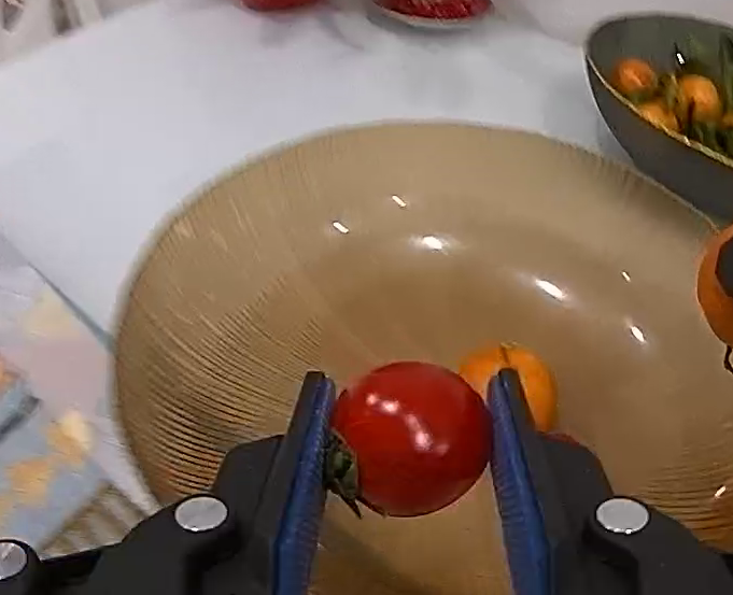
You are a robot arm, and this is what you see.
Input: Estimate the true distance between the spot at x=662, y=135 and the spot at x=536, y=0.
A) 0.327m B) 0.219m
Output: A
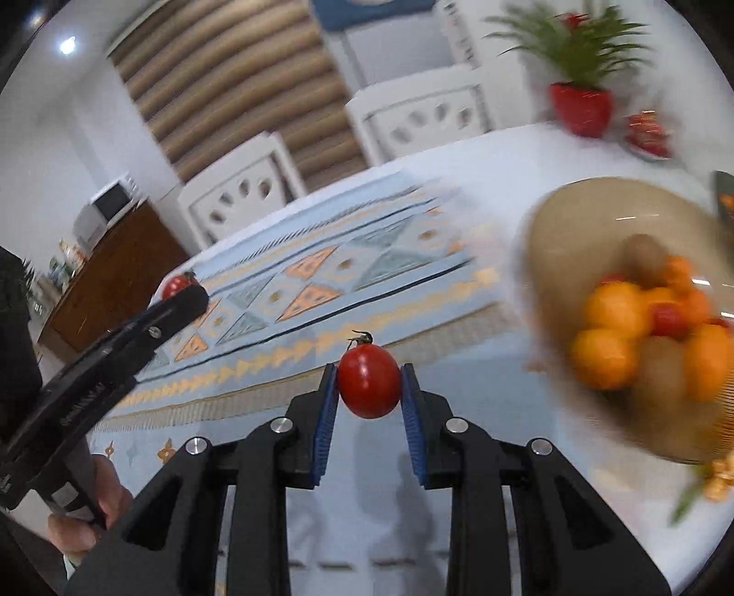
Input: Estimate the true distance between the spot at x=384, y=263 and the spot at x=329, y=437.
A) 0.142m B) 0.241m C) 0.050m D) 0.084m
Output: B
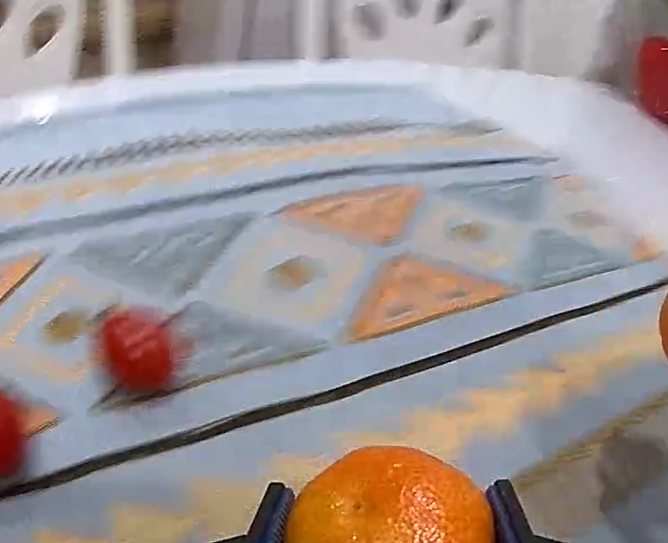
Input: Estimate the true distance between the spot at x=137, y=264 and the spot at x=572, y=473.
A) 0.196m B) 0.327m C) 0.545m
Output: A
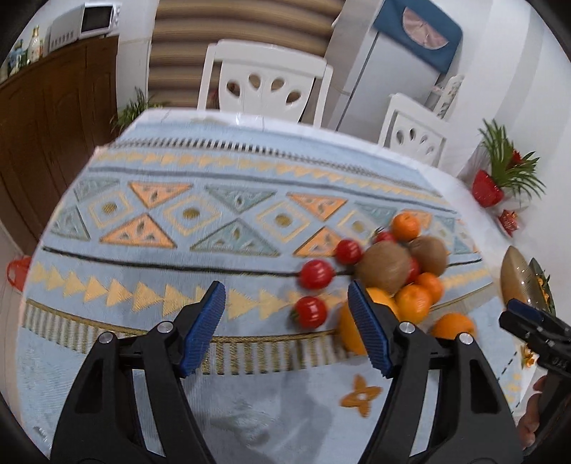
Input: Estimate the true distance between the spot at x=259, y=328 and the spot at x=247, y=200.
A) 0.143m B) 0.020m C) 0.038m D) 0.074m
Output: A
